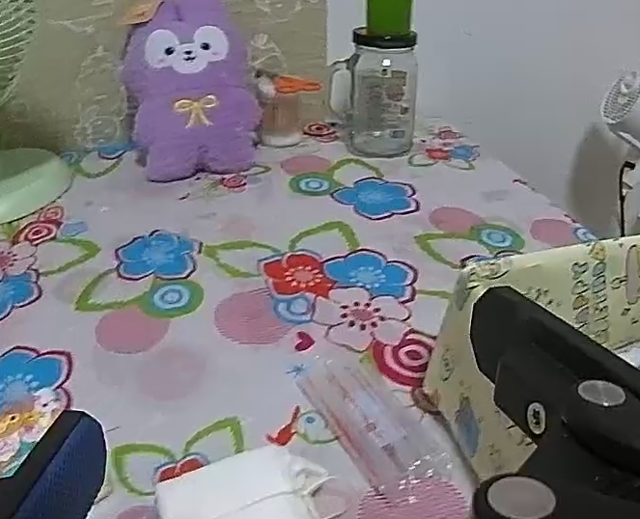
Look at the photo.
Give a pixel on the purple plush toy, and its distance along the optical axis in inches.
(191, 95), 23.4 in

